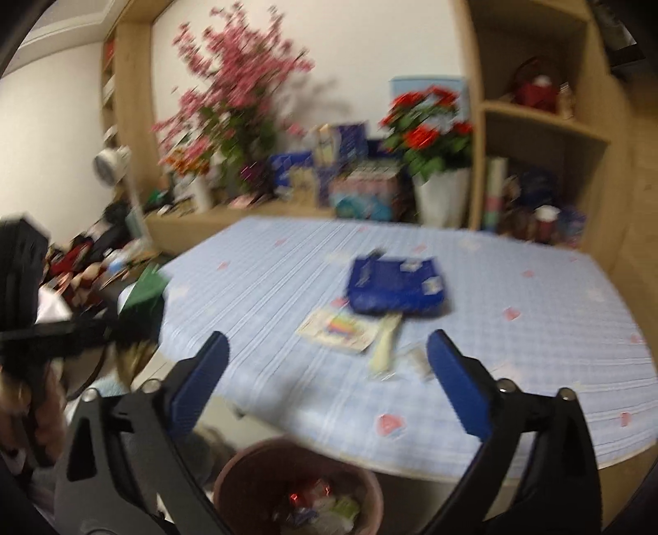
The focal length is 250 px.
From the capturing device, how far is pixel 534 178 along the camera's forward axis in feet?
2.112

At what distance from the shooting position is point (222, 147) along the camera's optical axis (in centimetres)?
110.4

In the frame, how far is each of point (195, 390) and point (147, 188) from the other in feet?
7.206

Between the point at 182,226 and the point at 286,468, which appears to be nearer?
the point at 286,468

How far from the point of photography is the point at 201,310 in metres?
0.430

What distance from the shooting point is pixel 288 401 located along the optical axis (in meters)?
0.266

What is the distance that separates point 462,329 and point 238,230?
0.715 m

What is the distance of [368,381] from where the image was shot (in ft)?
0.918

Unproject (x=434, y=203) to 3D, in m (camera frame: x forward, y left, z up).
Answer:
(0.653, -0.294, 0.170)

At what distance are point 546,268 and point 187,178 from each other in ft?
6.183

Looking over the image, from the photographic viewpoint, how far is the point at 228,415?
70.3 cm

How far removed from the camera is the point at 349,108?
935 mm

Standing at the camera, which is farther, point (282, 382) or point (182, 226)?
point (182, 226)

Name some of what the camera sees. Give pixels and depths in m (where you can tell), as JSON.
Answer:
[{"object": "clear wrapper", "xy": [415, 358]}, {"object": "blue box", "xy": [395, 284], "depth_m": 0.381}, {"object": "pale stick wrapper", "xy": [384, 346], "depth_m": 0.310}, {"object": "plaid tablecloth", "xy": [267, 288], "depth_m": 0.478}, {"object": "colourful card", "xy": [337, 329], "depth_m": 0.361}]

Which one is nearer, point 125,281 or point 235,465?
point 235,465

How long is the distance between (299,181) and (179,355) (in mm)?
816

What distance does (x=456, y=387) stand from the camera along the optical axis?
79 mm

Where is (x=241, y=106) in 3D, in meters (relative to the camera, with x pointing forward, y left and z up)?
(0.907, 0.387, 0.692)
